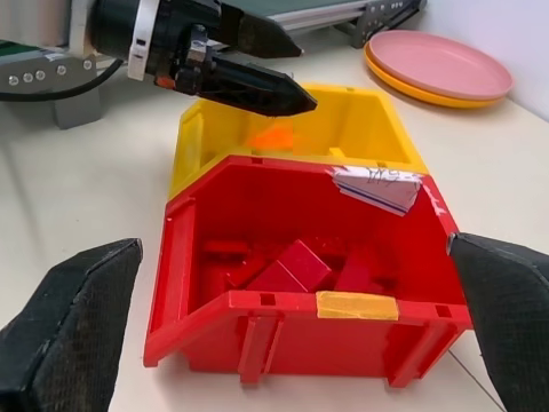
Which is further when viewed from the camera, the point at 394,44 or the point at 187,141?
the point at 394,44

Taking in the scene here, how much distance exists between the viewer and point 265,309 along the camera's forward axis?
7.99 inches

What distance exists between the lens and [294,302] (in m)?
0.207

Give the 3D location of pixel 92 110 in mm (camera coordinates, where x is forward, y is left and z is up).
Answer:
(425, 175, 92)

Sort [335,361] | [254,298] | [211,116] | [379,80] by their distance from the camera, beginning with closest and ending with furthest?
[254,298] < [335,361] < [211,116] < [379,80]

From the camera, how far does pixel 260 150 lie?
293mm

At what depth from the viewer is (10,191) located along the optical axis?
1.138 ft

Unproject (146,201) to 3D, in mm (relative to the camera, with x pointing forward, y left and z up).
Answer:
(364, 104, 3)

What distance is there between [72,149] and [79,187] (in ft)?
0.172

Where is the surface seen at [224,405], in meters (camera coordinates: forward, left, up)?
(0.256, 0.029, -0.115)

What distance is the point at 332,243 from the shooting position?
0.321 m

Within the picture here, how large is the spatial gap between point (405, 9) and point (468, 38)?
11.1cm

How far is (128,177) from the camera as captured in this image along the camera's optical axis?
38.2 cm

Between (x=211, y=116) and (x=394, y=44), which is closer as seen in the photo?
(x=211, y=116)

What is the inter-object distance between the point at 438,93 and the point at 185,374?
468mm

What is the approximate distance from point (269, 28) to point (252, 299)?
8.03 inches

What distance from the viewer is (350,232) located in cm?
32.4

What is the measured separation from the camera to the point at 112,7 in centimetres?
25.5

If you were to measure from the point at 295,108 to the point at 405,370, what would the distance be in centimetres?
17.2

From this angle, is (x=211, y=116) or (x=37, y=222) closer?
(x=37, y=222)

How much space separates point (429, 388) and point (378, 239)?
0.337 feet

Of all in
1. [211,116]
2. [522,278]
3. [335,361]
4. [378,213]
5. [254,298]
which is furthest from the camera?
[211,116]

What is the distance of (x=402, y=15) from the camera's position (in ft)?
2.459
